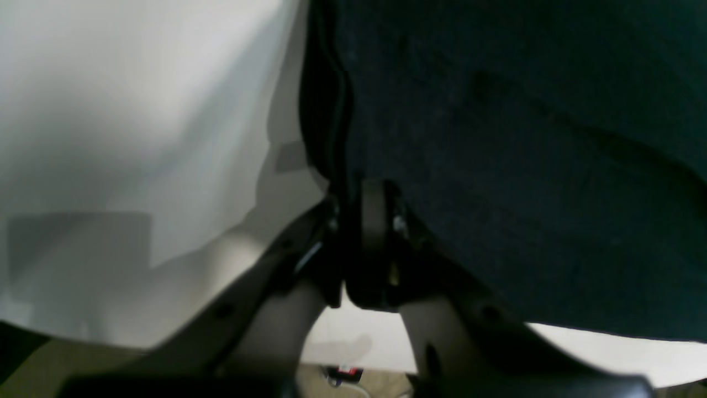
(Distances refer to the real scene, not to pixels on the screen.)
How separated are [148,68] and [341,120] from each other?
0.077 metres

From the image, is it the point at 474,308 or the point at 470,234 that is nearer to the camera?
the point at 474,308

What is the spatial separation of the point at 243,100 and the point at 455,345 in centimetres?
12.1

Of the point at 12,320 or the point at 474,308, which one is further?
the point at 12,320

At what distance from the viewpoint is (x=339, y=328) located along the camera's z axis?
15.7 centimetres

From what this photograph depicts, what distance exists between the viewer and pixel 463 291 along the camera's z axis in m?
0.067

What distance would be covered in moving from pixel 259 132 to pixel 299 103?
0.022 metres

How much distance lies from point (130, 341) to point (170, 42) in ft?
0.429

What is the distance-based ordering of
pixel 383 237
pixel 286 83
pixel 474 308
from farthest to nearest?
pixel 286 83 → pixel 383 237 → pixel 474 308

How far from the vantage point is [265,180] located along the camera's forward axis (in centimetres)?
13.8

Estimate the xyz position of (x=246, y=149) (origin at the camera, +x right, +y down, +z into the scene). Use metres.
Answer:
(-0.050, -0.023, 0.133)

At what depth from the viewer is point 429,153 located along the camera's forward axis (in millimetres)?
142

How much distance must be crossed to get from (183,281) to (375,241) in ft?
0.325

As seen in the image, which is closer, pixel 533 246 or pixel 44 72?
pixel 44 72

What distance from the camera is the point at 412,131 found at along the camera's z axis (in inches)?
5.45

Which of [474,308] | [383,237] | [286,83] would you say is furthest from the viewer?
[286,83]

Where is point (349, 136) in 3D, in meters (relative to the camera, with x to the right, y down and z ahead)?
(-0.004, -0.028, 0.128)

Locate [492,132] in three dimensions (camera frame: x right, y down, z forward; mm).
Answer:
(66, -34, 149)

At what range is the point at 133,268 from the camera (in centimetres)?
13.0

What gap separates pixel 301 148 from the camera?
5.45 inches

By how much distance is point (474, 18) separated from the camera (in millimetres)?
137

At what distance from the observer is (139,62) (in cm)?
11.4

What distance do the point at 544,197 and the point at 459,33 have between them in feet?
0.313
